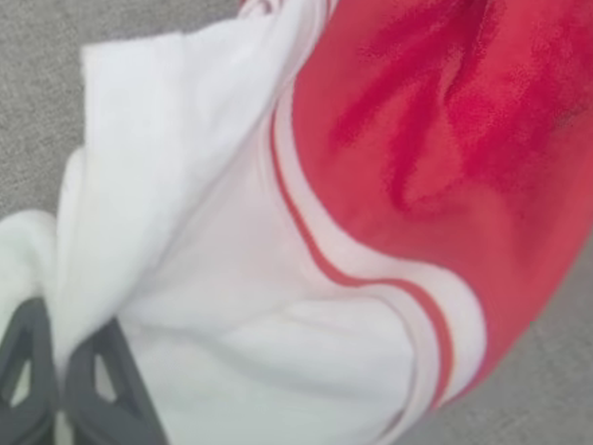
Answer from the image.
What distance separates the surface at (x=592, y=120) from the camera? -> 18.4cm
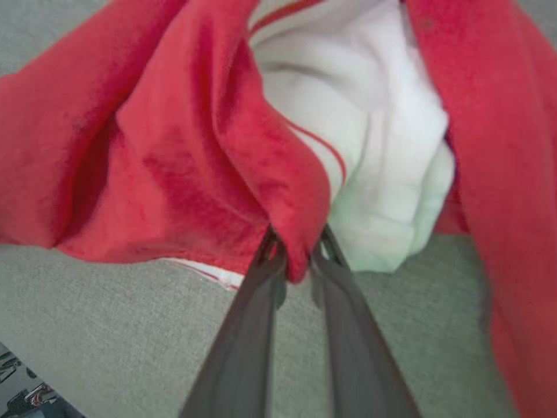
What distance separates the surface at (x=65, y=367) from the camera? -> 16.2cm
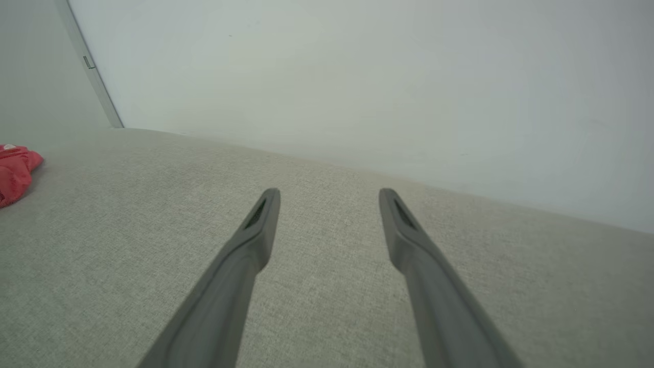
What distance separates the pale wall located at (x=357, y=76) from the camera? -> 45.9cm
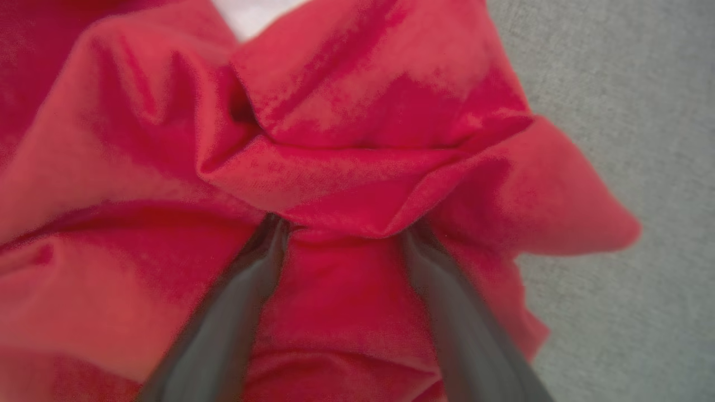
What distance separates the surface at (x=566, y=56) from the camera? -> 10.3cm
